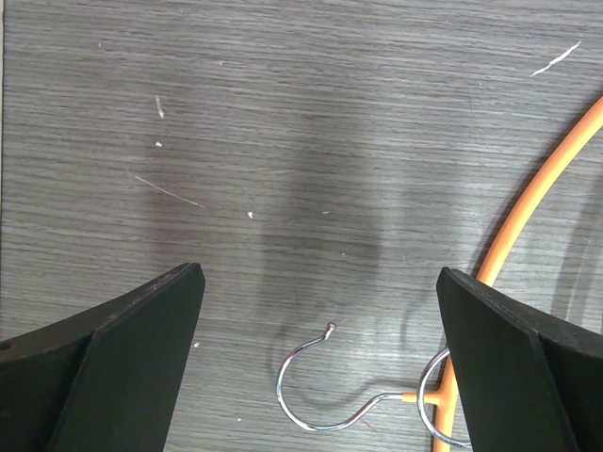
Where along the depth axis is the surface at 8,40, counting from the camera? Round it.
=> about 20 centimeters
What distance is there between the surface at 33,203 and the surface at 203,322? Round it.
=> about 10 centimeters
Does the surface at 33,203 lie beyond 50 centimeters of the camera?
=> no
